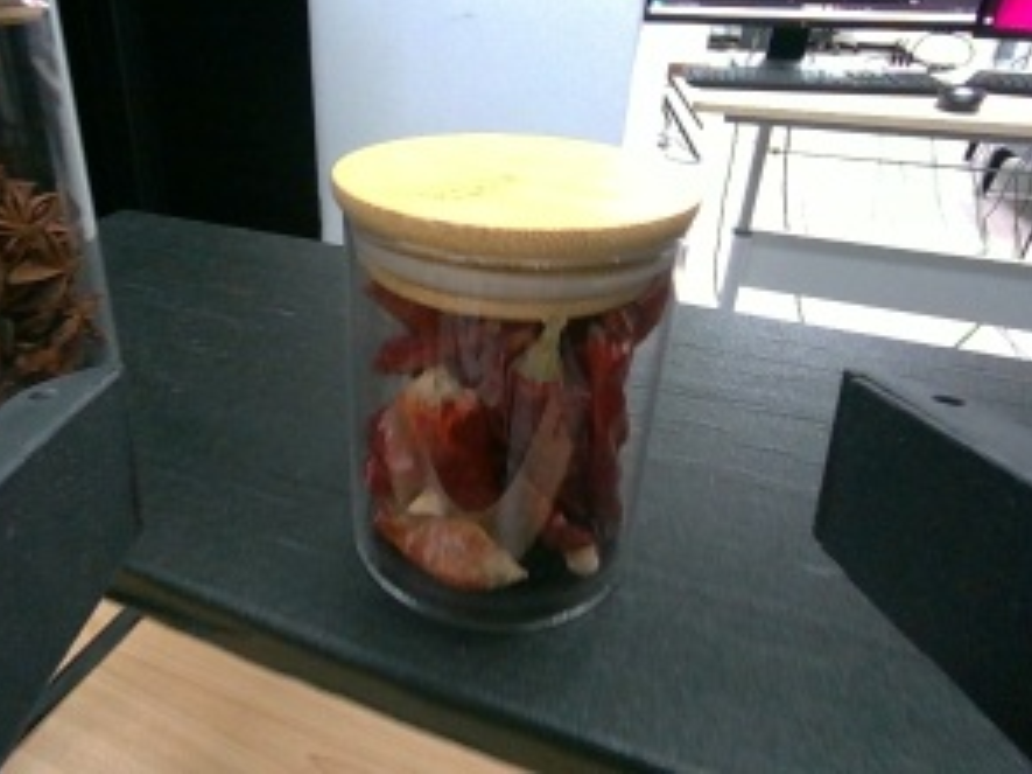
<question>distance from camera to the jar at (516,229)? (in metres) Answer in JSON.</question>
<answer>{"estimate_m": 0.120}</answer>
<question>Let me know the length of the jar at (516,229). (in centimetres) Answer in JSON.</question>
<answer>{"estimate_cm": 10.2}</answer>
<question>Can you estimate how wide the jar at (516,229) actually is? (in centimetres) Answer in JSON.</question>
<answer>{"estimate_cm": 5.9}</answer>
